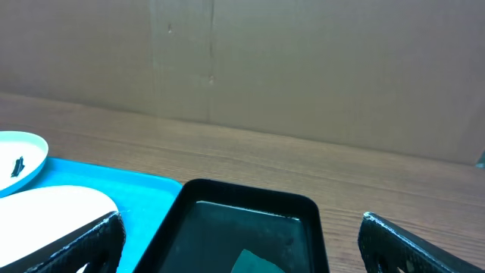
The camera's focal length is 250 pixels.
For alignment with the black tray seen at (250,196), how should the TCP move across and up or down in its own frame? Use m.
right: 0.013 m, down: 0.158 m
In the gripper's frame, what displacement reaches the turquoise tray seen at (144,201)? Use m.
left: 0.144 m, down: 0.168 m, forward: 0.217 m
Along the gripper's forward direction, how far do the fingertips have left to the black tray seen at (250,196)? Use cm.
~21.8 cm
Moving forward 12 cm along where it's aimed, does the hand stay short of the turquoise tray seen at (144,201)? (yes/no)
yes
